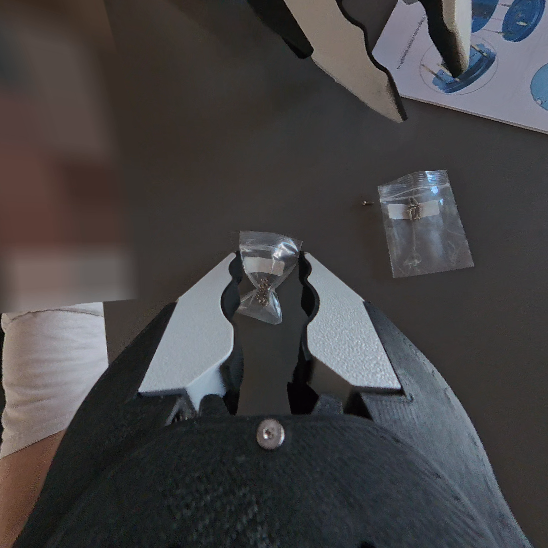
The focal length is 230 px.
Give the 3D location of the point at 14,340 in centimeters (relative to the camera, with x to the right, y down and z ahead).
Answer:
(-31.4, 8.0, 27.8)

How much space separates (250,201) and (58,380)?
1.016 ft

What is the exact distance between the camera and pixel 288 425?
0.051m

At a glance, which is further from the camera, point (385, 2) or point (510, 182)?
point (385, 2)

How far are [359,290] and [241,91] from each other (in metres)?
0.182

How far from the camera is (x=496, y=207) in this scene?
0.457ft

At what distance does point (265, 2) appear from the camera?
0.119 metres

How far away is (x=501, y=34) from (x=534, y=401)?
23.0cm

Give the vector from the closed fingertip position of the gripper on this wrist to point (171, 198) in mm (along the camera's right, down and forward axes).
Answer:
(-80, -47, 30)

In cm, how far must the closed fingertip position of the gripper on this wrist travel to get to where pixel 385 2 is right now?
21.0

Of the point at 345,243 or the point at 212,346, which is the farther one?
the point at 345,243

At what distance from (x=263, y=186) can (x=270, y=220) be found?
0.027m

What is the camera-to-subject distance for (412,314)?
13.9 cm

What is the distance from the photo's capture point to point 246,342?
0.154 m

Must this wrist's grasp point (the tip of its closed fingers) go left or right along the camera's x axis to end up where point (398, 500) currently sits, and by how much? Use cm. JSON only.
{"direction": "right", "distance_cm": 2.4}

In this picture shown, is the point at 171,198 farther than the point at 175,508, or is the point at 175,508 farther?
the point at 171,198

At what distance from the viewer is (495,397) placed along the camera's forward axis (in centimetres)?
12.5

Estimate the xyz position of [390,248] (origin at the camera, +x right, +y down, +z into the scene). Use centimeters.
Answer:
(7.4, -1.6, 14.6)

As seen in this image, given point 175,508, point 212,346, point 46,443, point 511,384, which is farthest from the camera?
point 46,443

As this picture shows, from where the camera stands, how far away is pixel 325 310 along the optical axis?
0.089m

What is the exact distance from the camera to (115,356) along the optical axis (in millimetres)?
171

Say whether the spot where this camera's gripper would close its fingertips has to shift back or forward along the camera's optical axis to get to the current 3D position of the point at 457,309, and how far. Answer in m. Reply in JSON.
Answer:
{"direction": "back", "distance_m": 0.019}

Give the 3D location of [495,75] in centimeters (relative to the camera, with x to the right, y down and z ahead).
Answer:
(14.5, -13.0, 15.0)

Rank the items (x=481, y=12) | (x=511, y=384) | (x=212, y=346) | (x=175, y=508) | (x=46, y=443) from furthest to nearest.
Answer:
(x=46, y=443), (x=481, y=12), (x=511, y=384), (x=212, y=346), (x=175, y=508)

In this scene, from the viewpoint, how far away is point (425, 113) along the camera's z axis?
0.156 metres

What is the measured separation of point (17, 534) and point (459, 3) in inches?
20.57

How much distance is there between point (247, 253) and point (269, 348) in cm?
6.5
